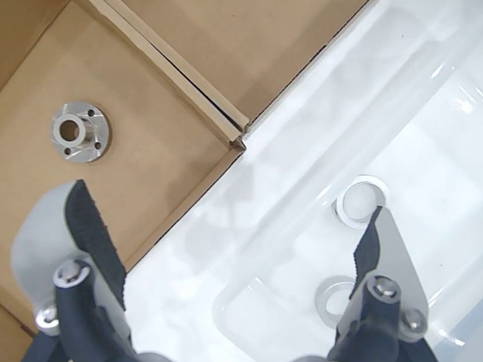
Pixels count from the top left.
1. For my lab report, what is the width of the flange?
Looks like 49 millimeters.
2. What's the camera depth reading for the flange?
252 millimeters or so.
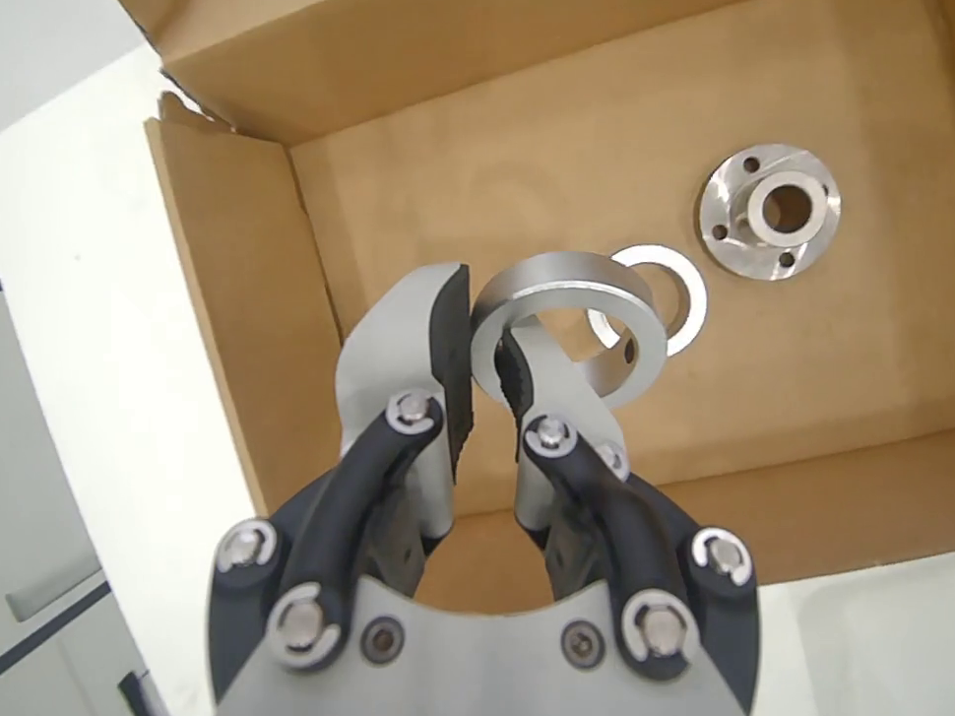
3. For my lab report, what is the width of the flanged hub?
Looks like 58 millimeters.
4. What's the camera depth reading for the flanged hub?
194 millimeters or so.
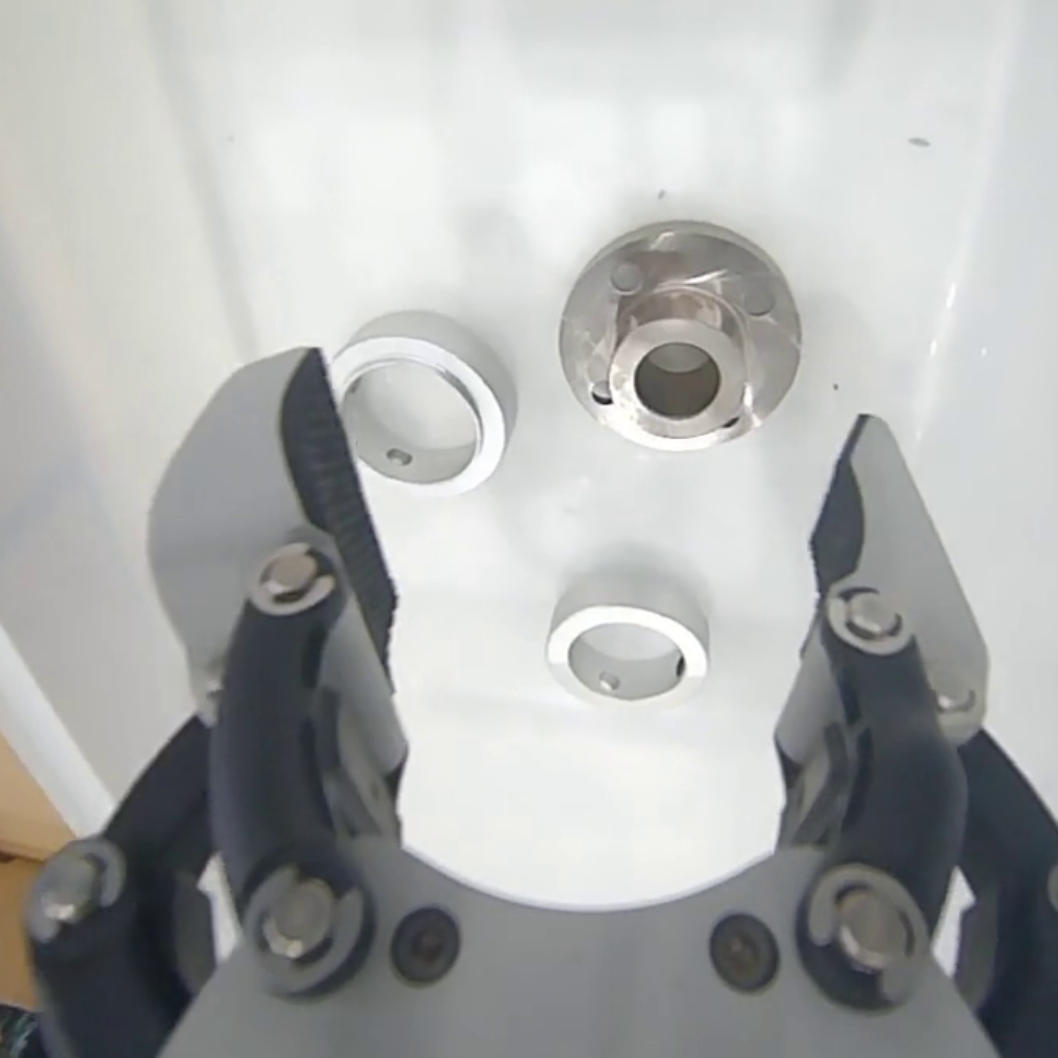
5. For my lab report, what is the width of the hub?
Looks like 51 millimeters.
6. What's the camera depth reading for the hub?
161 millimeters or so.
